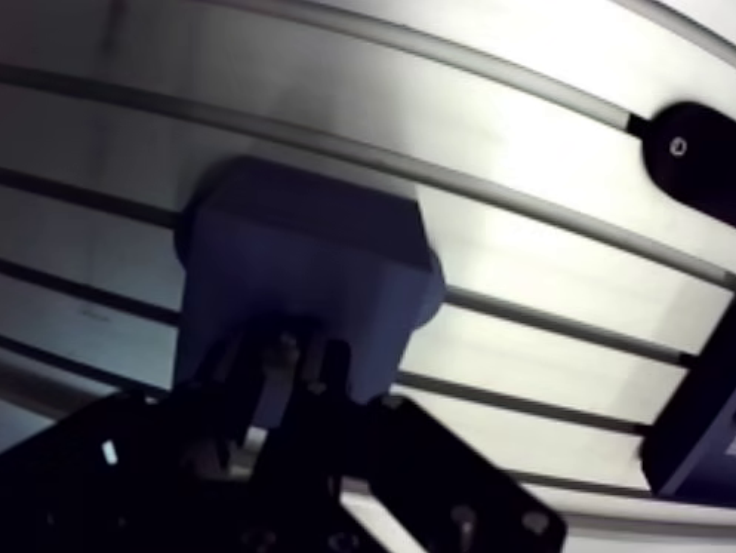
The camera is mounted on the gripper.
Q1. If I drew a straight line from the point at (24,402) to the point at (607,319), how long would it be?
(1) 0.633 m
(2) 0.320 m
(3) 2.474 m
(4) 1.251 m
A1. 2

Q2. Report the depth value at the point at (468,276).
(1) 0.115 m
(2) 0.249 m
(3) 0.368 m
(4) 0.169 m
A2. 2

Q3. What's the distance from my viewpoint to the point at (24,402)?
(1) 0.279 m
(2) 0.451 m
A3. 1

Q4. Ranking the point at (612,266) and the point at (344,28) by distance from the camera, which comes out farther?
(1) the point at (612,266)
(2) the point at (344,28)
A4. 1

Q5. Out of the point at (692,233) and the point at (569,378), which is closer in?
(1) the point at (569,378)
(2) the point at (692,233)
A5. 2

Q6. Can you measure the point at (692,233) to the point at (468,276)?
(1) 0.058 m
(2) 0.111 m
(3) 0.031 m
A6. 2

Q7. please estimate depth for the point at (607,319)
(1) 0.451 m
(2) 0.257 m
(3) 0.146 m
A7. 2

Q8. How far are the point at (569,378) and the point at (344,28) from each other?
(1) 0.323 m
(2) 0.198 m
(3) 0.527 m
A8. 2

